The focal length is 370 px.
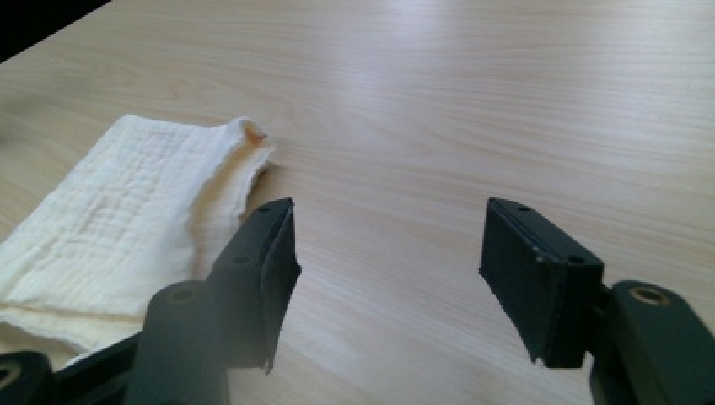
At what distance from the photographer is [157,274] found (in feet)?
0.647

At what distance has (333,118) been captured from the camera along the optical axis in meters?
0.256

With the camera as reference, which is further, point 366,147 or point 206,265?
point 366,147

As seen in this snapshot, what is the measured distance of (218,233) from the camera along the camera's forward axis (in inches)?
8.21

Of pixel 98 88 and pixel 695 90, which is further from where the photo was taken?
pixel 98 88

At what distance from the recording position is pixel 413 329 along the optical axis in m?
0.152

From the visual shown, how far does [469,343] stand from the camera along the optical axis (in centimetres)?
14.4

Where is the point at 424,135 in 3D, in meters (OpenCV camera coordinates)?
(0.042, -0.042, 0.226)

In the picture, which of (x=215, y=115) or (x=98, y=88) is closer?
(x=215, y=115)

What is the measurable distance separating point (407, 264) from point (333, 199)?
5.9 centimetres

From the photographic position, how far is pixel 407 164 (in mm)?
214

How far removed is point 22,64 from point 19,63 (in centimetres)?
1.1

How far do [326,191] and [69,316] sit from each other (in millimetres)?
152

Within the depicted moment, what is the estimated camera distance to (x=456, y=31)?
0.978ft

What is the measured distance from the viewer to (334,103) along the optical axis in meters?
0.267

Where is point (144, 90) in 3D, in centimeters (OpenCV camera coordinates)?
(-20.2, -10.8, 34.6)

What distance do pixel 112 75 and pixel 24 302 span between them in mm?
275

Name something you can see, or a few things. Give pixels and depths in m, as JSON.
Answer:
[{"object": "cloth", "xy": [127, 220], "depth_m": 0.227}]
